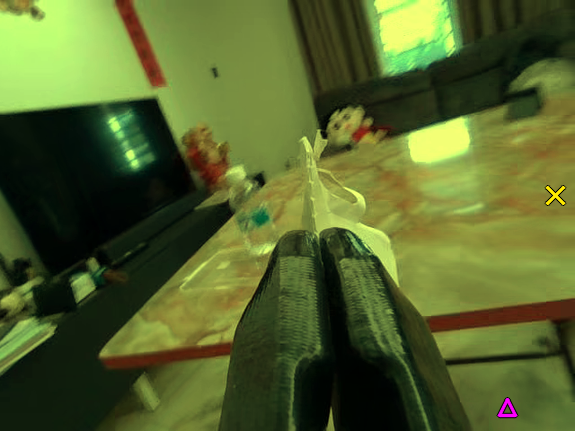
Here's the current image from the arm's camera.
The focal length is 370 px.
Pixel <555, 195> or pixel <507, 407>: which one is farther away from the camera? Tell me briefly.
Pixel <507, 407>.

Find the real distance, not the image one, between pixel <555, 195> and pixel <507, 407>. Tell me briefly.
I get 71.7cm.

